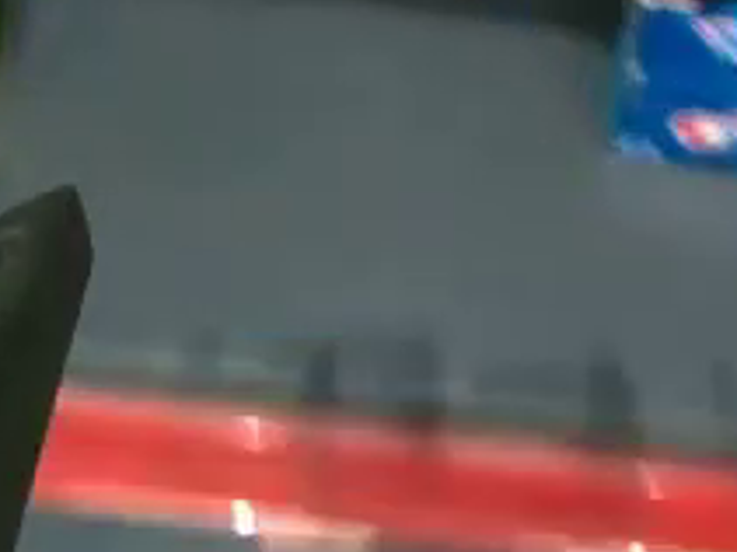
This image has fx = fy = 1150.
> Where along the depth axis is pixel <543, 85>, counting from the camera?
363mm.
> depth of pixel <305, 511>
326mm.
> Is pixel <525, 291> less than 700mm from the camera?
Yes.
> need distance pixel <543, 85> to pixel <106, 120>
134mm.
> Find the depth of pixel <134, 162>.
345mm.
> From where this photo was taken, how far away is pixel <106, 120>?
352mm.
